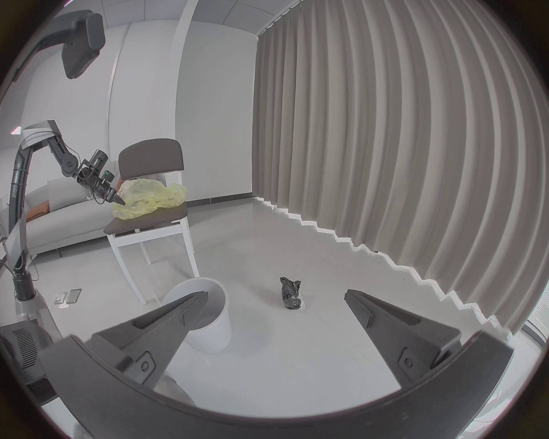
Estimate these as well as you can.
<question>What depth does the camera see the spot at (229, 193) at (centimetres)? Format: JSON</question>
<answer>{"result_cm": 228.1}</answer>
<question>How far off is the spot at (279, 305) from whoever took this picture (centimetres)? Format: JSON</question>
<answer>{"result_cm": 67.0}</answer>
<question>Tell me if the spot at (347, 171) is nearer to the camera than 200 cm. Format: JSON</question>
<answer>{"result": true}</answer>
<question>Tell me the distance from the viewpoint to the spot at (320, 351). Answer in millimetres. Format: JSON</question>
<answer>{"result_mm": 446}</answer>
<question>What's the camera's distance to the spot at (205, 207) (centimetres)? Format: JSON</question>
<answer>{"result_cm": 200.7}</answer>
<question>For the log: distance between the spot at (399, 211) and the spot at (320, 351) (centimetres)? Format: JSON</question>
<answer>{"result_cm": 101.3}</answer>
